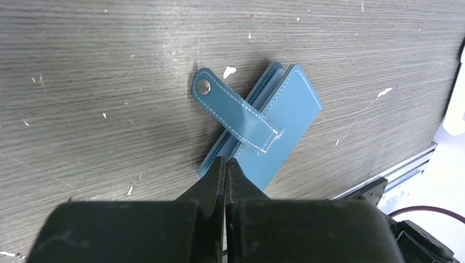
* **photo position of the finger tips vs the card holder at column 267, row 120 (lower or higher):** lower
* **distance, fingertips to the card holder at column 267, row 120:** 3.8 cm
